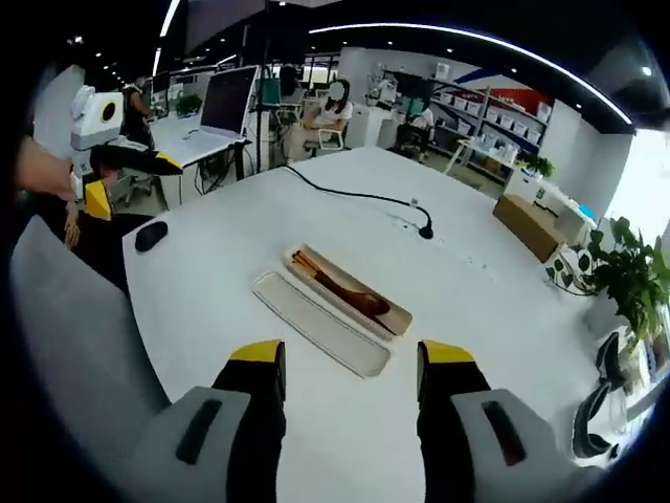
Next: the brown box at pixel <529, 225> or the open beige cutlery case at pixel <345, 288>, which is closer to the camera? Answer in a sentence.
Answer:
The closer one is the open beige cutlery case.
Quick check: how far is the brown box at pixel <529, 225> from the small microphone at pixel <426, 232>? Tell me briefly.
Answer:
Close to 435 millimeters.
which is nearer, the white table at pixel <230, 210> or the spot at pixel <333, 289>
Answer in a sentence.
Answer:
The spot at pixel <333, 289> is nearer the lens.
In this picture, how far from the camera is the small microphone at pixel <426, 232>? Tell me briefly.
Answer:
Somewhere near 508 millimeters.
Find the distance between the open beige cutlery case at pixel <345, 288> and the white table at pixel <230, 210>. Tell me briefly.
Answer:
Around 358 millimeters.
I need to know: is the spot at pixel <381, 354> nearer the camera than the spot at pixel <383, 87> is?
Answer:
Yes
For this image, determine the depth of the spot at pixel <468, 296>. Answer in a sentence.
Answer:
The spot at pixel <468, 296> sits about 384 millimeters away.
